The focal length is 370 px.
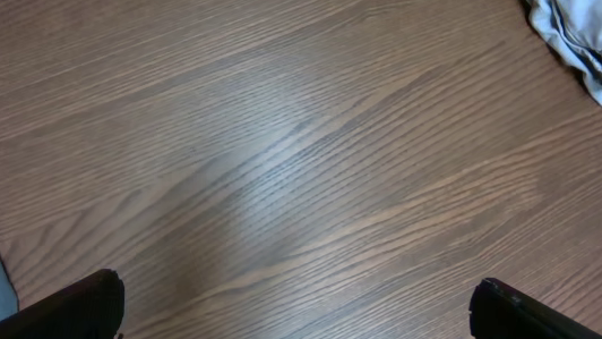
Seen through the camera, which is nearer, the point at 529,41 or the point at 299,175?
the point at 299,175

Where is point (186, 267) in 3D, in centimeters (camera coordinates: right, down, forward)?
(-11.3, 9.5, 36.2)

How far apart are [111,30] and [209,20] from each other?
0.324ft

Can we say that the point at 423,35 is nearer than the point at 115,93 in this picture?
No

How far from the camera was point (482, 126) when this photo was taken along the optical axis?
427 mm

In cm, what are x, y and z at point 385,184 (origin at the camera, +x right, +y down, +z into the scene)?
(9.2, 1.6, 40.2)

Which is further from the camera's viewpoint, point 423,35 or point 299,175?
point 423,35

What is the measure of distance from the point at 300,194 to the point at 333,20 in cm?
19.6

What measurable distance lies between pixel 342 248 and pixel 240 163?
0.14 metres

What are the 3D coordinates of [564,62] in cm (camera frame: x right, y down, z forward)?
(32.8, -13.3, 45.2)

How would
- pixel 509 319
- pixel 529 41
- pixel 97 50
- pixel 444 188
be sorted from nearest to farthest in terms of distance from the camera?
pixel 509 319, pixel 97 50, pixel 444 188, pixel 529 41

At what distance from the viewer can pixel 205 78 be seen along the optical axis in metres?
0.38

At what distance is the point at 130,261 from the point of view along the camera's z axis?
1.163ft

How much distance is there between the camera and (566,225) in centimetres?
43.6

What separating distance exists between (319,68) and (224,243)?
0.21 m

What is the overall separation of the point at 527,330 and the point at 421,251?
34.6 centimetres

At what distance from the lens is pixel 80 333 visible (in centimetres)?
7.9

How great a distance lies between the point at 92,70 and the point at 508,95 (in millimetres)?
463

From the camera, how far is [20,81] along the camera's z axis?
349 millimetres

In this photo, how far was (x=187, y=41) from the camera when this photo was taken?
1.241ft

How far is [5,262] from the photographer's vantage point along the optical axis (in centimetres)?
33.6

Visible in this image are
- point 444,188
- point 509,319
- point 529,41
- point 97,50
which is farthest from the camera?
point 529,41

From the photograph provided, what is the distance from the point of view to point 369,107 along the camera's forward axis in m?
0.41
